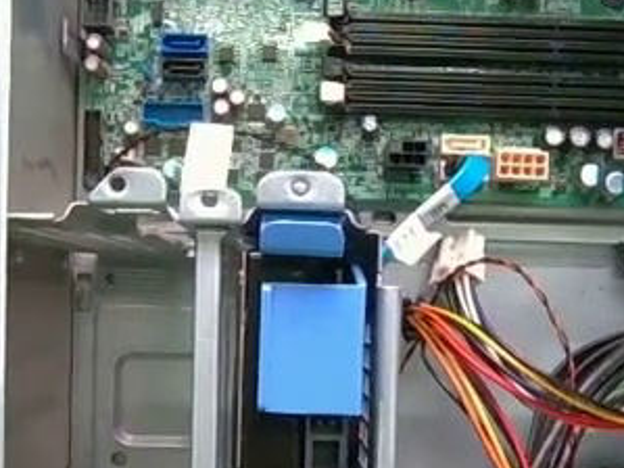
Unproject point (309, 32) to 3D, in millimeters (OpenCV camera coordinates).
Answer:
(-1, -73, 309)

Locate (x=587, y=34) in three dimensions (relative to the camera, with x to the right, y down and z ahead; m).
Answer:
(0.099, -0.071, 0.309)

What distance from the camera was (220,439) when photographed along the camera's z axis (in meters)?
0.166

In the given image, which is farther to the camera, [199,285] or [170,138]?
[170,138]

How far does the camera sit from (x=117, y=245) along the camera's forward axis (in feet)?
0.849

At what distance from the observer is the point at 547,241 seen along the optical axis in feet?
1.044

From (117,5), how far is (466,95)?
13.0cm

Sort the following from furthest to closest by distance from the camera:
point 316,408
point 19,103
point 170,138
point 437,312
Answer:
1. point 170,138
2. point 437,312
3. point 19,103
4. point 316,408

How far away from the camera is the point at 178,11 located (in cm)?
30.8

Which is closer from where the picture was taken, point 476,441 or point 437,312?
point 437,312

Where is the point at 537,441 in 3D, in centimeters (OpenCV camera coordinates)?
(7.3, 6.7, 26.3)

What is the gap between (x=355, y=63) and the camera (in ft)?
1.009

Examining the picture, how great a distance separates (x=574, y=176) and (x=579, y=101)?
2.7 cm

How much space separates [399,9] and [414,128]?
0.145 ft

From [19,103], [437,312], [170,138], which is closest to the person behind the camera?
[19,103]

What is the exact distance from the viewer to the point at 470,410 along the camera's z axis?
0.250 meters

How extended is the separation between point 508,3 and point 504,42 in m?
0.017

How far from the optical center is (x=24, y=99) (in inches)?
9.69

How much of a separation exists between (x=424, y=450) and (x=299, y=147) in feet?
0.411

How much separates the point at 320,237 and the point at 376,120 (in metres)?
0.153

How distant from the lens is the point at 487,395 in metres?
0.252

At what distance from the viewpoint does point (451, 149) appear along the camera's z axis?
0.301 meters

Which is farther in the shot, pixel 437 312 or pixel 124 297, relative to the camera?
pixel 124 297
